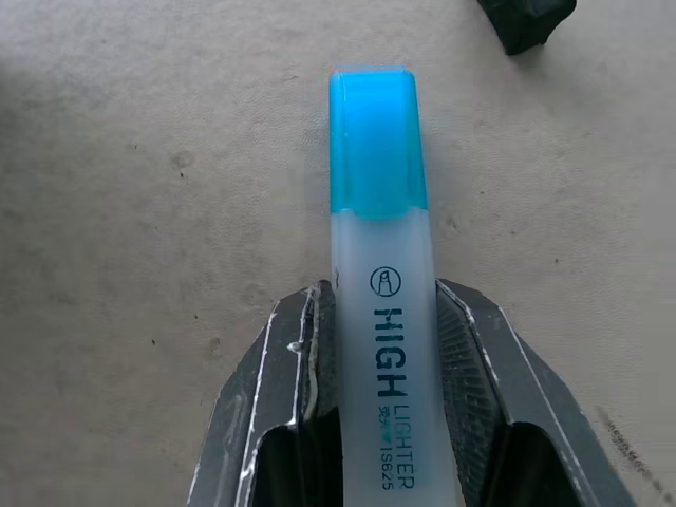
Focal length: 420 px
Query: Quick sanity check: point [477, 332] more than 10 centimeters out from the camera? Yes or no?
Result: no
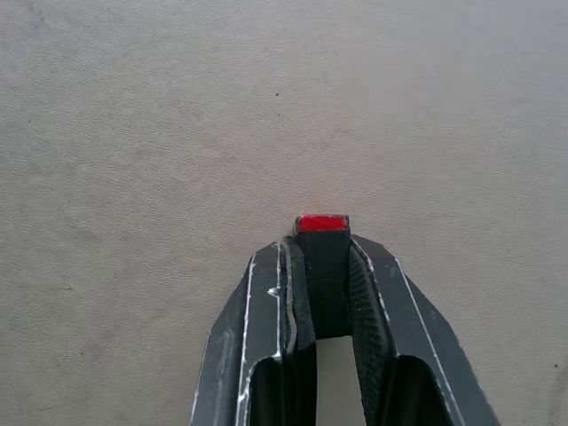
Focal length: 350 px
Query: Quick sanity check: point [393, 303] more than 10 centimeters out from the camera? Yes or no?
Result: no
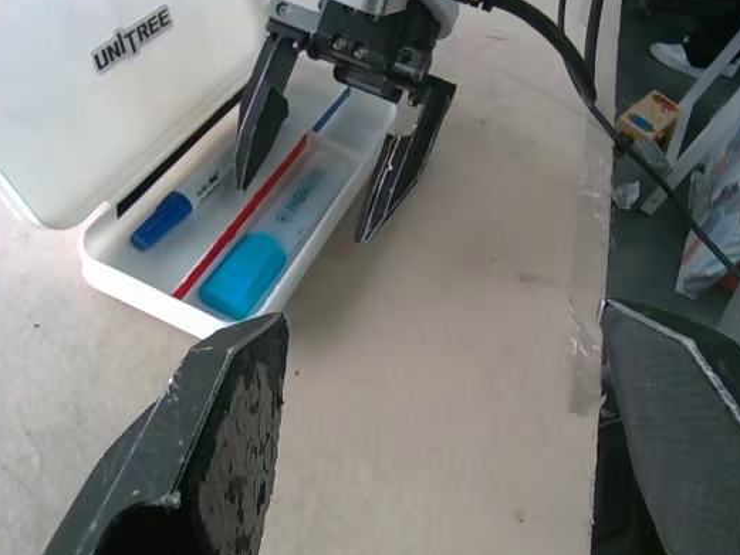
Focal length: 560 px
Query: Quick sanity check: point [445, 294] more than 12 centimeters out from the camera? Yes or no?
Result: yes
